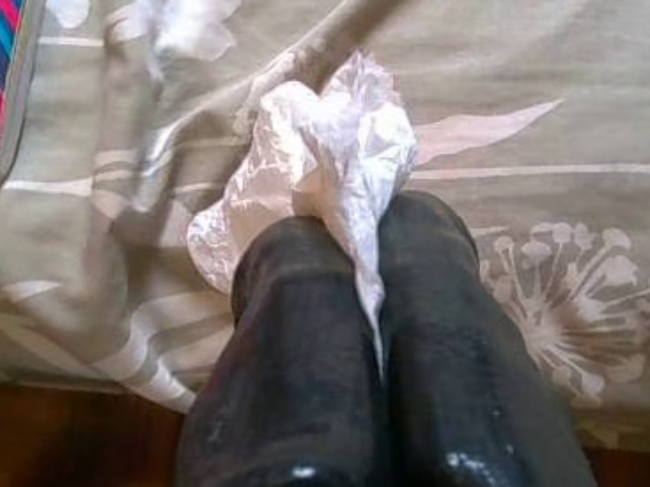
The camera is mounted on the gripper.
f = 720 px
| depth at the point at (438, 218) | 0.086 metres |
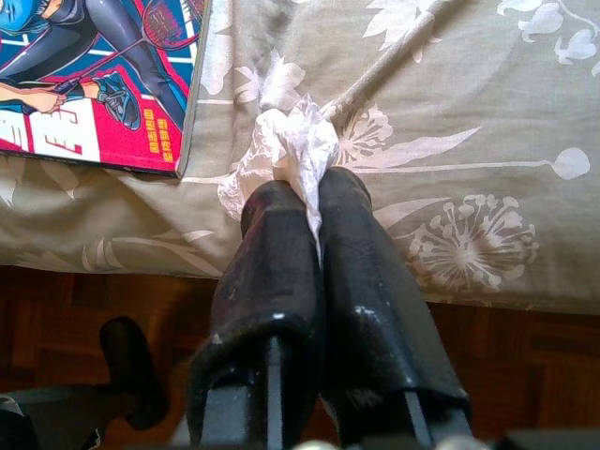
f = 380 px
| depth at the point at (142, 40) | 0.201 metres |
